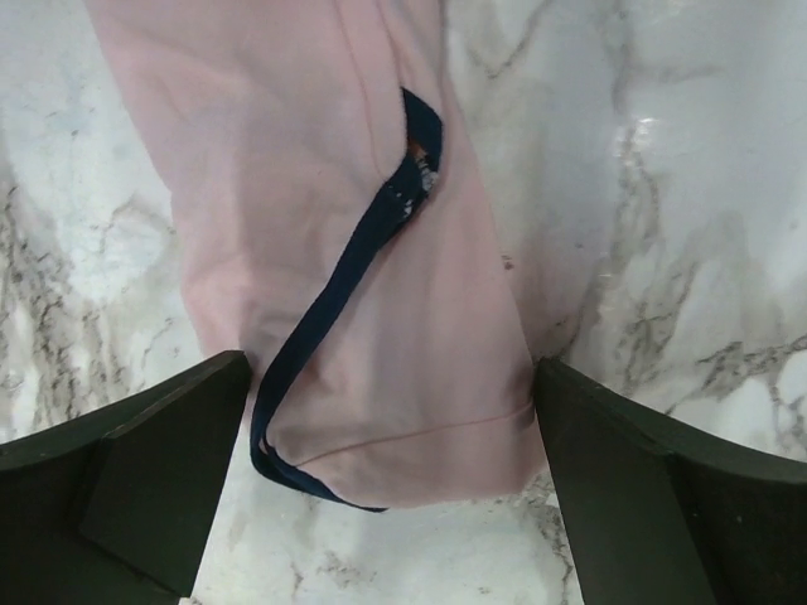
Compute the distance between the fingertips and the garment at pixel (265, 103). Use mm. Just the number.

82

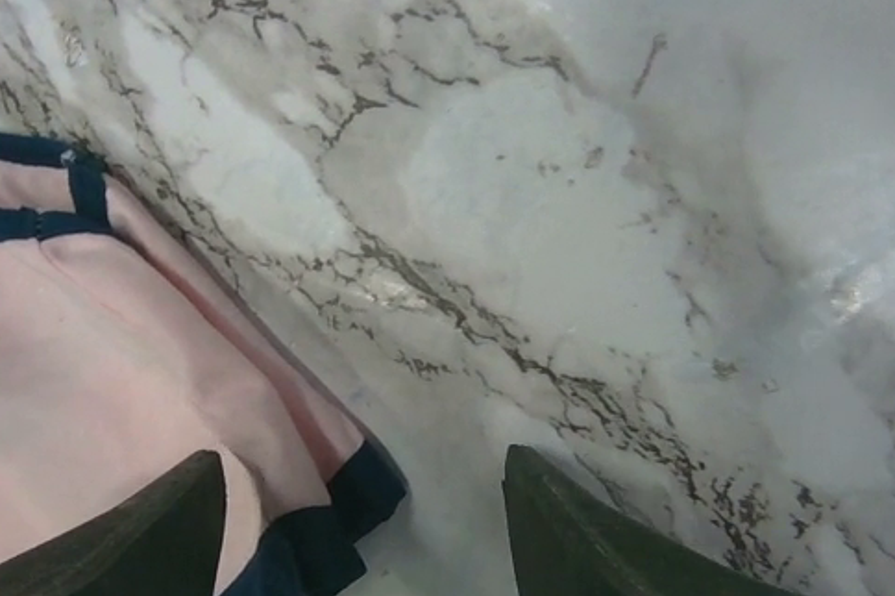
Compute the distance between the fingertips and the garment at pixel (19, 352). Use mm. Just the number.

104

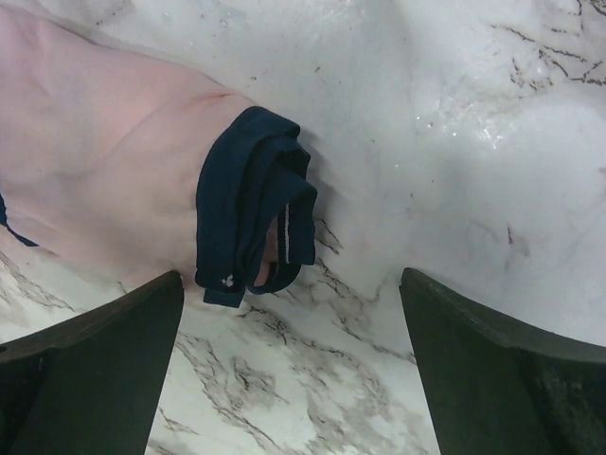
Compute the distance between the fingertips and the garment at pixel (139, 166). Use mm. Just the number.

70

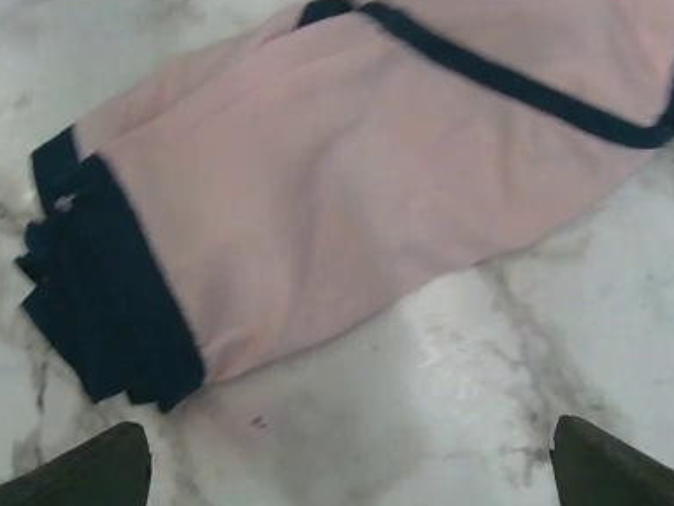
Compute the distance between the fingertips and the garment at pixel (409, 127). Use mm. Just the number.

101

